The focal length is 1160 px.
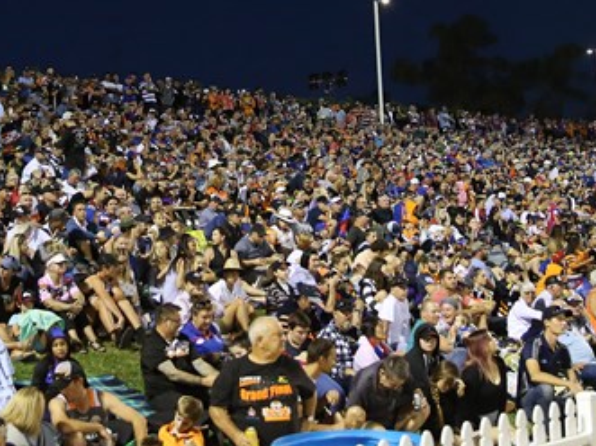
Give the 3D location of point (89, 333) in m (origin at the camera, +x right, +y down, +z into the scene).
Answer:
(-2.25, 1.19, 12.56)

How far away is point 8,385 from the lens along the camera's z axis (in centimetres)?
990

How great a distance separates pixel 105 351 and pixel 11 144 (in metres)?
9.64

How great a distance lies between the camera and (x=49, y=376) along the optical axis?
9405mm

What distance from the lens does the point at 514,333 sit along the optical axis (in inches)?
541

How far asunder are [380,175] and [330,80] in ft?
68.1

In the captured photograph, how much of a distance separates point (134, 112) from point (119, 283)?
1687 centimetres

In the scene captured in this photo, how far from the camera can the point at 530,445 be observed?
482 cm

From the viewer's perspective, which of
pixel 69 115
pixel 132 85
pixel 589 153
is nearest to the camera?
pixel 69 115

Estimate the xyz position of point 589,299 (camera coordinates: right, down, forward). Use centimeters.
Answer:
(353, 91, 1455)

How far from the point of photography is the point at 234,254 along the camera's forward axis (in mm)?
16528

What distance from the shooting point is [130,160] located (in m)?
22.8

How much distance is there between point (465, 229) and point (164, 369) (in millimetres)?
13766

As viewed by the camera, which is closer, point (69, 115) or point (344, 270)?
point (344, 270)

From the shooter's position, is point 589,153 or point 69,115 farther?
point 589,153

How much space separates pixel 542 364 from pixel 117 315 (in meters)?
4.54

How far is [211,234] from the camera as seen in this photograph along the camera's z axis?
57.9 feet

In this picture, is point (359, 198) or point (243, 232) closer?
point (243, 232)

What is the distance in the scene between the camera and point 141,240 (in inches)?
599

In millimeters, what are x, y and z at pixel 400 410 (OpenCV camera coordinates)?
(804, 1479, 9477)

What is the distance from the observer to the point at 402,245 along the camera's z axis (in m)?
19.3

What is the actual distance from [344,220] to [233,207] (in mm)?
2018

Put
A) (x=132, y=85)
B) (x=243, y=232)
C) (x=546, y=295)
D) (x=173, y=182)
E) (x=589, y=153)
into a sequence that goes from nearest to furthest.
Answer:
(x=546, y=295) < (x=243, y=232) < (x=173, y=182) < (x=132, y=85) < (x=589, y=153)
